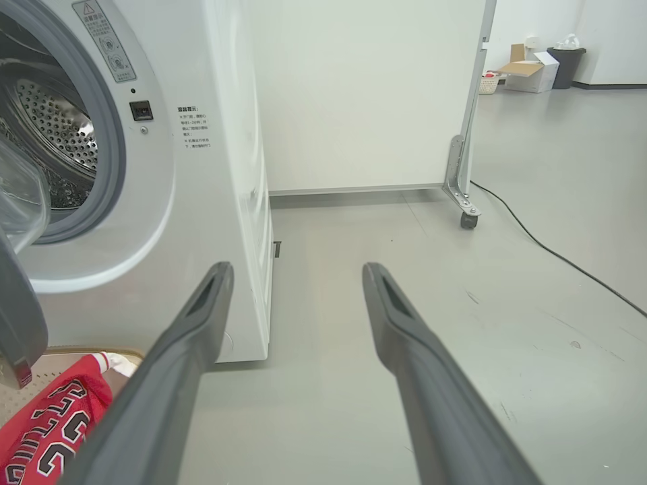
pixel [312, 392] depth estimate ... 21.1 inches
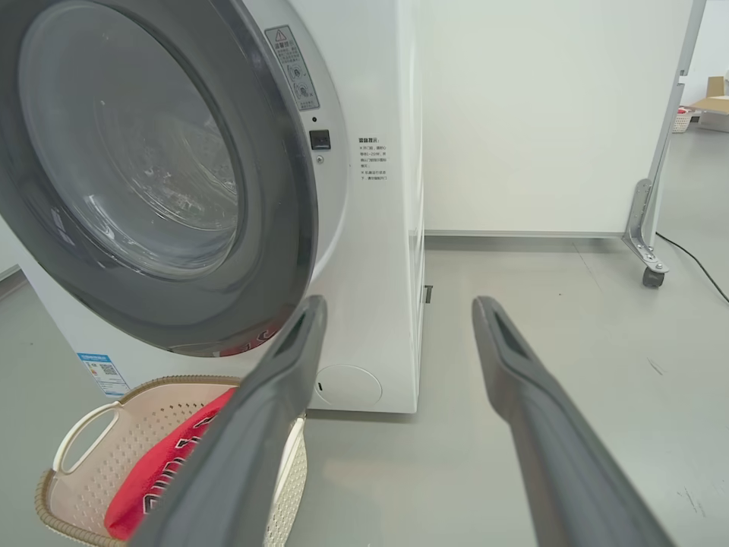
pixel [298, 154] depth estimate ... 13.3 inches
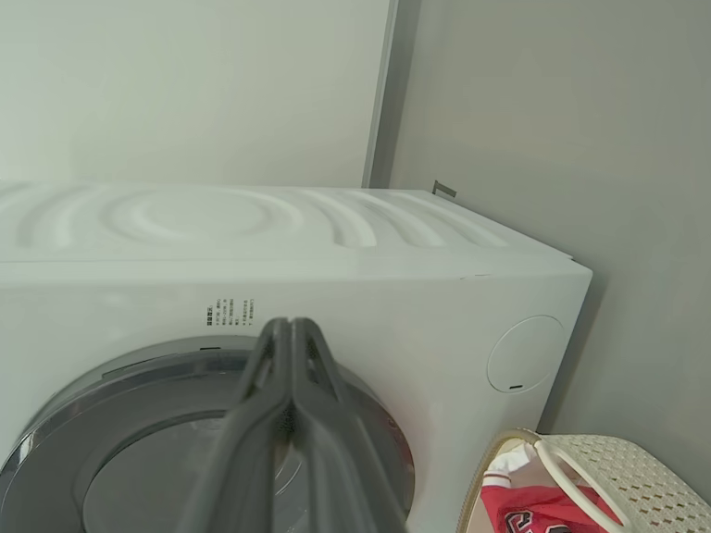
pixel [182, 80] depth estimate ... 33.6 inches
